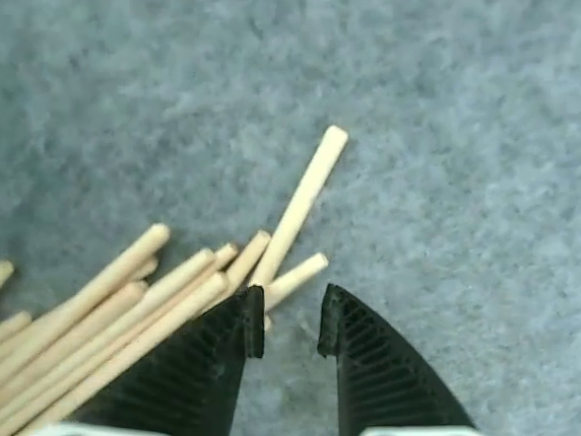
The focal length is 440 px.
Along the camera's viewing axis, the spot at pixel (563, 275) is 128mm out.
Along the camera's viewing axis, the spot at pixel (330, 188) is 119mm out.
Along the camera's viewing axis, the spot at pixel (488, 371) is 143mm out.
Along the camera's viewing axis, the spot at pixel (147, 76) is 110mm out.
